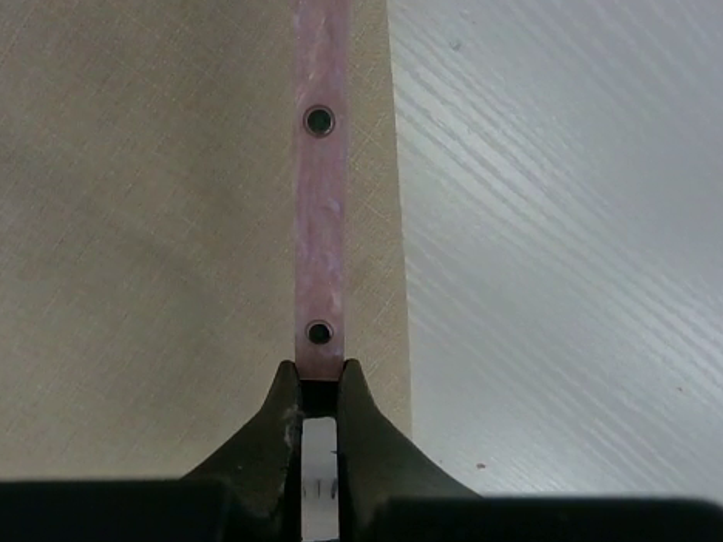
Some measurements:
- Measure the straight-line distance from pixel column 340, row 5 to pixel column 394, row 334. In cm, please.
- around 10.3 centimetres
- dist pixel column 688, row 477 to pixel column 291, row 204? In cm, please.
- around 20.0 centimetres
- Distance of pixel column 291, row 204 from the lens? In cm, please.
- around 17.5 centimetres
